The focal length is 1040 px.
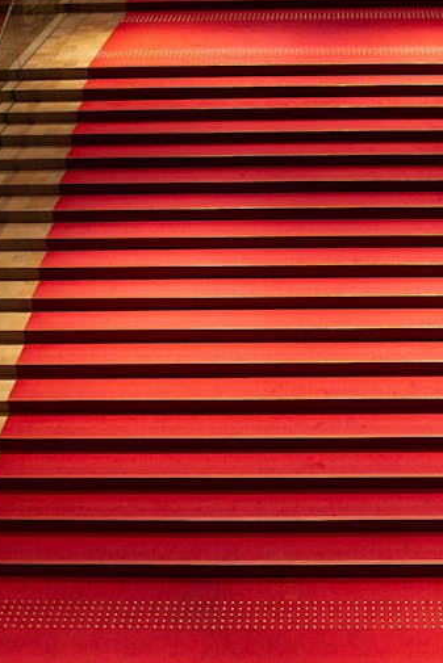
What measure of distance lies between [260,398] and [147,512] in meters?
1.00

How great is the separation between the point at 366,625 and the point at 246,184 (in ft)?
11.6

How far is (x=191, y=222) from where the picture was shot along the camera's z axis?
25.3 feet

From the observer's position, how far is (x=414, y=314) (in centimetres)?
695

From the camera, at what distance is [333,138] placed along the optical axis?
26.1 feet

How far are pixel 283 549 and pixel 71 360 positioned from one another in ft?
6.51

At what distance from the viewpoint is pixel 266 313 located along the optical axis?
23.4 ft

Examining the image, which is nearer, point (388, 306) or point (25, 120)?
point (388, 306)

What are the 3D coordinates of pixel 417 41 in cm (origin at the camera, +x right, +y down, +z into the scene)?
(170, -253, 896)

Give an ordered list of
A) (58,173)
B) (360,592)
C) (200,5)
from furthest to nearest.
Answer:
1. (200,5)
2. (58,173)
3. (360,592)

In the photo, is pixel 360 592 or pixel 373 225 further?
pixel 373 225

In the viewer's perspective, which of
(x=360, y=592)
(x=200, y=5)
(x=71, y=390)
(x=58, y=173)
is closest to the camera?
(x=360, y=592)

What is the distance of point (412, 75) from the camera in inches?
331

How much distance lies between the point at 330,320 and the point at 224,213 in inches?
50.1

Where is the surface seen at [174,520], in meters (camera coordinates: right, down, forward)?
(-0.27, 1.10, 6.12)

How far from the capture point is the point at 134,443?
655 centimetres

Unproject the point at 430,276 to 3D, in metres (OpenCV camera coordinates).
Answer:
(1.46, -0.39, 7.18)

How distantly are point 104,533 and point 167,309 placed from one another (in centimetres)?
172

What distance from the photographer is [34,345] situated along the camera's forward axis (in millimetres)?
7248

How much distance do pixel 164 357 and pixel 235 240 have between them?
1.10 meters

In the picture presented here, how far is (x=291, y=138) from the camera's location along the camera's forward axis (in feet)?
26.3

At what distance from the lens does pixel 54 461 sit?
21.5 feet
